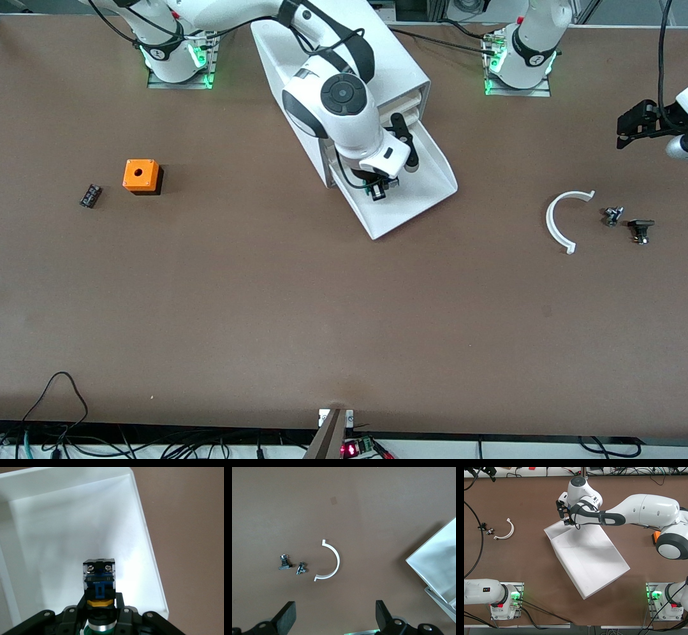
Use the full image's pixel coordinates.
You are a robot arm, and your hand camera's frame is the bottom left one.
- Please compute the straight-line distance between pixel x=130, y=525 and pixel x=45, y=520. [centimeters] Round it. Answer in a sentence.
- distance from pixel x=130, y=525 to pixel x=45, y=520 is roughly 16 cm
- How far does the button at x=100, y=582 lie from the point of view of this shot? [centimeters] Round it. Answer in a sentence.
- The distance between the lens and the button at x=100, y=582 is 12 cm.
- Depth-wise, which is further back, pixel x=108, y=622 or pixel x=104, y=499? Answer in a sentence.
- Between pixel x=104, y=499 and pixel x=108, y=622, the one that lies farther from the camera is pixel x=104, y=499.
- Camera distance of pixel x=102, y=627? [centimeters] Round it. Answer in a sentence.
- Seen from the camera, pixel x=102, y=627 lies at a depth of 12 cm.
